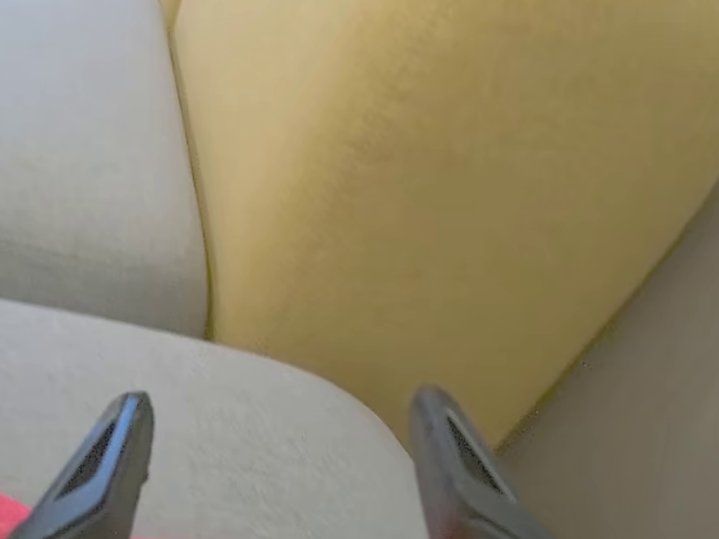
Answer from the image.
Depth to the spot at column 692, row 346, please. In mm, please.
523 mm
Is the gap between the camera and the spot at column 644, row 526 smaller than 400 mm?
no
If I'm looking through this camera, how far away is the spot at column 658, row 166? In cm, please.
49.3 cm
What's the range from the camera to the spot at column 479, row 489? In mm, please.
85 mm
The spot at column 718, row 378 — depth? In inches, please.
19.7 in
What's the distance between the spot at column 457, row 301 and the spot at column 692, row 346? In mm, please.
183 mm
